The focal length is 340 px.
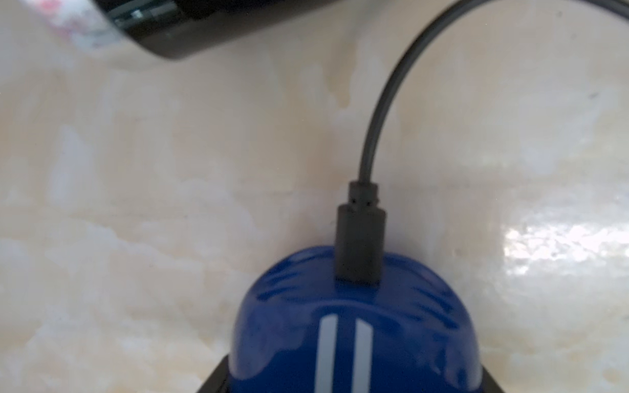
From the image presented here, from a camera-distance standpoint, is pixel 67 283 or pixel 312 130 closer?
pixel 312 130

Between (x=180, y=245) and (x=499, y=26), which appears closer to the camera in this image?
(x=499, y=26)

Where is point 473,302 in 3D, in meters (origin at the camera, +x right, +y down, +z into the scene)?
(0.041, 0.025, 0.085)

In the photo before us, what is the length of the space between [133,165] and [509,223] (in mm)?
94

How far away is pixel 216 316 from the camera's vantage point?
0.351 feet

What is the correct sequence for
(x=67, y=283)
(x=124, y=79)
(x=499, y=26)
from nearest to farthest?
(x=499, y=26) → (x=124, y=79) → (x=67, y=283)

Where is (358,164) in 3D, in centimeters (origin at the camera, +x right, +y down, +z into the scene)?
(1.1, -0.7, 7.9)

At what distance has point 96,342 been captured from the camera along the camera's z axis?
4.86 inches

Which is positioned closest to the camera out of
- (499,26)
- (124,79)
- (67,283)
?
(499,26)

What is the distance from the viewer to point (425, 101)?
0.231ft

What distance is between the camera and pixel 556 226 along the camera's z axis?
0.239 feet

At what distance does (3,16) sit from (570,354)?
0.522 feet

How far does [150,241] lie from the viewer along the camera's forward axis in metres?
0.102

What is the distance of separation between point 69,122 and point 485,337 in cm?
11.9

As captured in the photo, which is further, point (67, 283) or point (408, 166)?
point (67, 283)

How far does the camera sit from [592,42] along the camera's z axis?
2.32 inches

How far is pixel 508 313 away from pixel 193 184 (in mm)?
86

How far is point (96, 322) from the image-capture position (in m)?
0.120

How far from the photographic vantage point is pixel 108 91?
88 millimetres

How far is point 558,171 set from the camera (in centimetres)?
6.9

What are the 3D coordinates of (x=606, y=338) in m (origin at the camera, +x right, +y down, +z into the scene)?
(0.073, 0.033, 0.080)

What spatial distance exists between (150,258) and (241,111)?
0.051m

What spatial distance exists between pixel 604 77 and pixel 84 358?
16.6 centimetres
